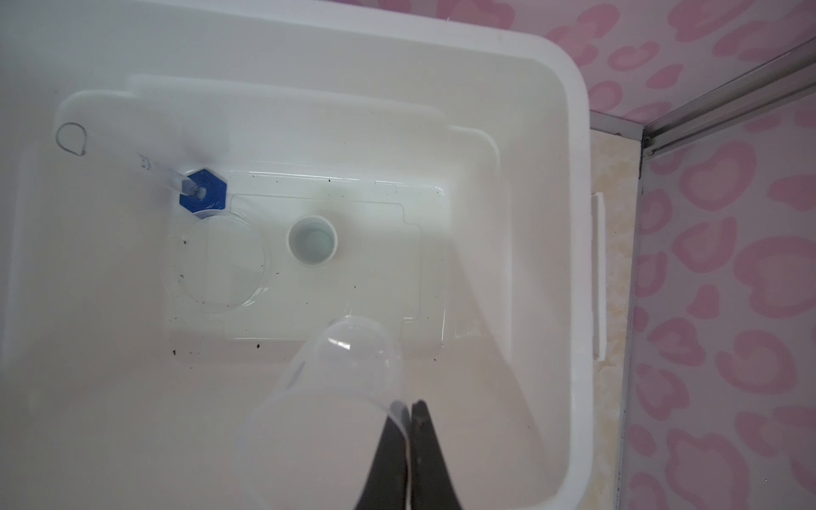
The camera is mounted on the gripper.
After turning this image 90 degrees to the left, is the white bin at pixel (578, 264) in the top or bottom half? Return JSON. Answer: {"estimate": "top"}
Which direction, left or right, would a camera pan that heads toward the blue-based cylinder at pixel (204, 190)? Return JSON. Answer: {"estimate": "left"}
